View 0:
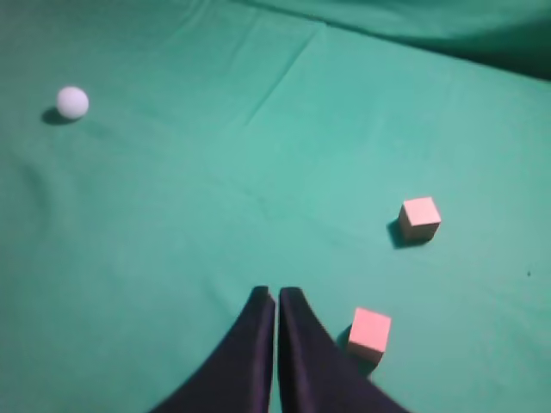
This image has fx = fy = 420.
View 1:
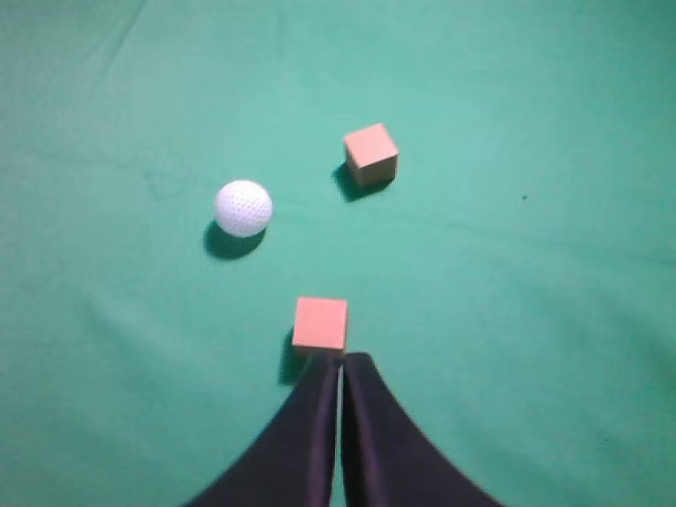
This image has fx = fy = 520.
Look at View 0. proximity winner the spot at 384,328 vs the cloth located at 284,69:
the spot at 384,328
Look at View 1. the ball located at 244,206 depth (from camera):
34.4 cm
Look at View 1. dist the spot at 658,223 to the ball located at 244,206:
28.9 cm
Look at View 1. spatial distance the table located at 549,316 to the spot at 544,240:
5.6 cm
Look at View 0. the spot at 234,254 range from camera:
44.7 cm
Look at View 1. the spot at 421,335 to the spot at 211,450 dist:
14.6 cm
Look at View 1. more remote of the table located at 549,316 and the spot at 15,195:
the spot at 15,195
